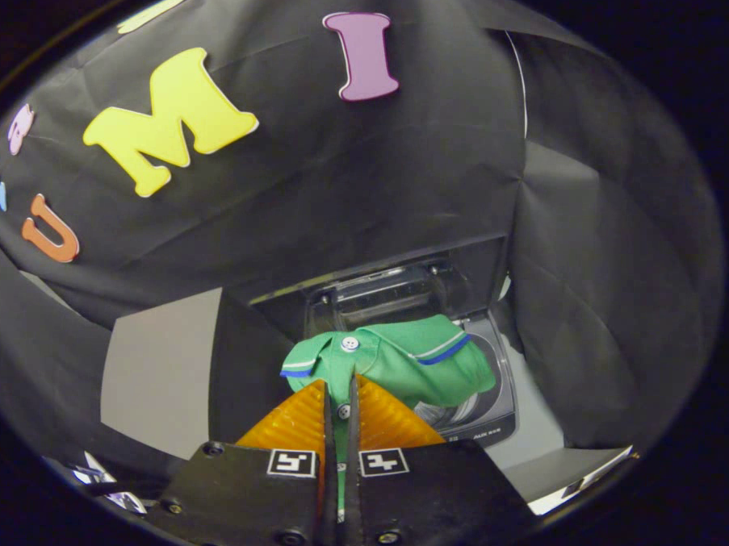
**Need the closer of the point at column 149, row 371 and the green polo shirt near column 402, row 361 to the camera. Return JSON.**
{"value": "green polo shirt near column 402, row 361"}

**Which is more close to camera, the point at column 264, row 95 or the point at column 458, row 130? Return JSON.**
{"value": "point at column 264, row 95"}

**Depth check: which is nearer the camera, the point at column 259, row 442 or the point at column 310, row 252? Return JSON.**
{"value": "point at column 259, row 442"}

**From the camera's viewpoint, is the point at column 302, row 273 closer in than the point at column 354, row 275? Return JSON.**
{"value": false}

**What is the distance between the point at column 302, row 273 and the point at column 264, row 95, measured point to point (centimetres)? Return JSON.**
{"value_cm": 63.8}

